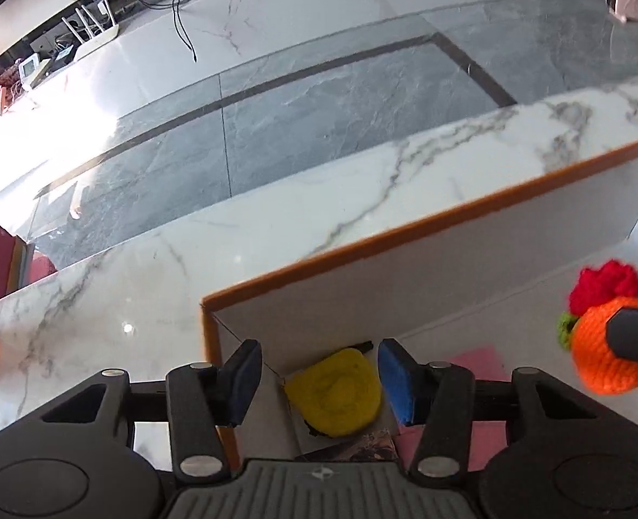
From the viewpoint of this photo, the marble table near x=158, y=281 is 339mm away.
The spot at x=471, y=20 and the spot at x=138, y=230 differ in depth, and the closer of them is the spot at x=138, y=230.
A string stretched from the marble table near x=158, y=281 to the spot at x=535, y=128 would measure 378mm.
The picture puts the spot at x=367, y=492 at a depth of 56mm.
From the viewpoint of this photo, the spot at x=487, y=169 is 318mm away.
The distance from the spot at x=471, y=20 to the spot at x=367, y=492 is 1560mm.
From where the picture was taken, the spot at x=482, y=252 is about 202mm away.
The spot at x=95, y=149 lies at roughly 1309mm from the camera.
